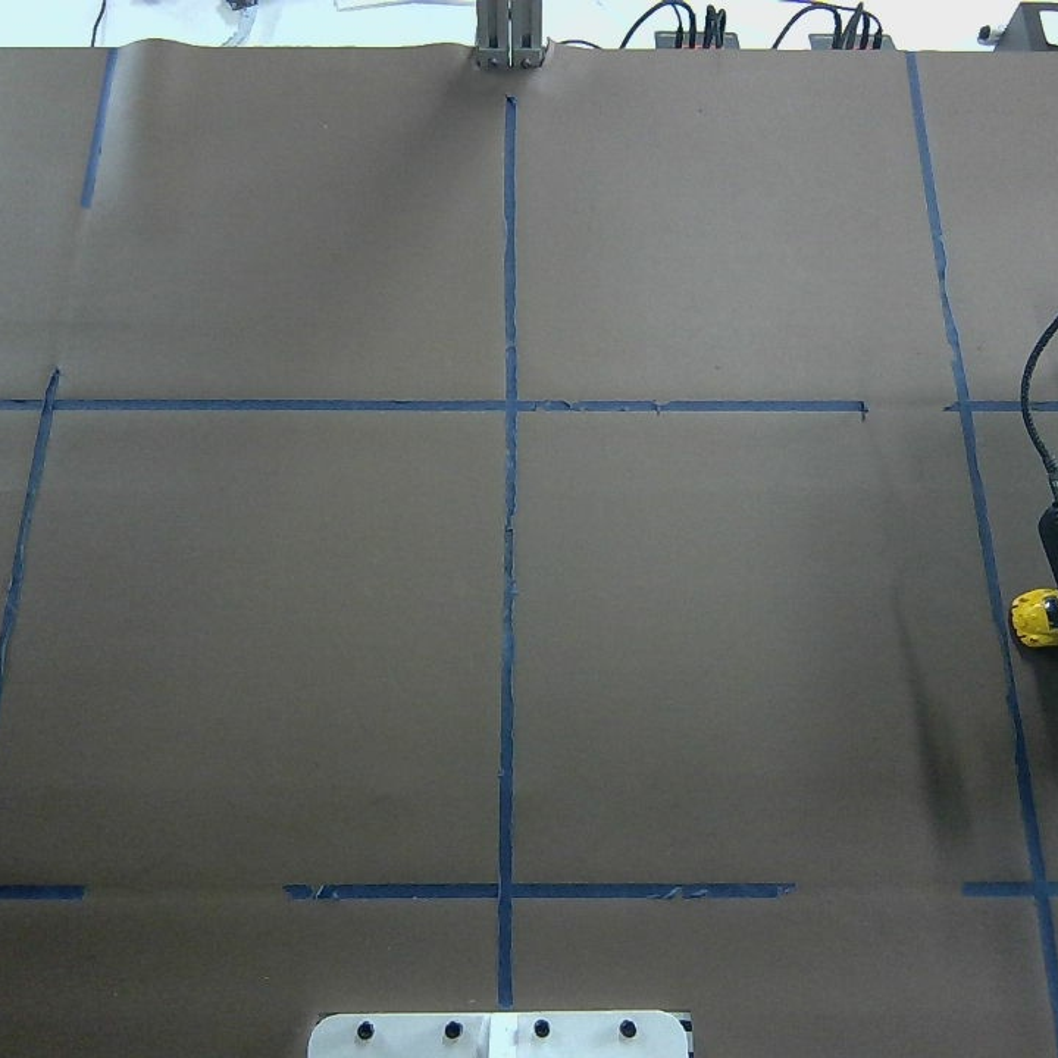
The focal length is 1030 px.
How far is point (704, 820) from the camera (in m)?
0.78
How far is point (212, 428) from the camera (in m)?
0.89
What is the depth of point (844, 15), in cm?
112.3
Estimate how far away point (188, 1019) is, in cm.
72.5
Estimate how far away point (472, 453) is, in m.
0.89
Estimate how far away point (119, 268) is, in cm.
94.0
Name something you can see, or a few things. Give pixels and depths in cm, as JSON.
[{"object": "aluminium frame post", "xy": [509, 33], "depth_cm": 99.3}]
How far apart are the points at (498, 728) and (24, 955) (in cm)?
37.5
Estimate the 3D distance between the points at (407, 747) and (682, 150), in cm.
61.9
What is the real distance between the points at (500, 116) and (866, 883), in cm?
76.6
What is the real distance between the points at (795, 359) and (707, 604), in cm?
24.4
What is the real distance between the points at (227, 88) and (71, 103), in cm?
15.2
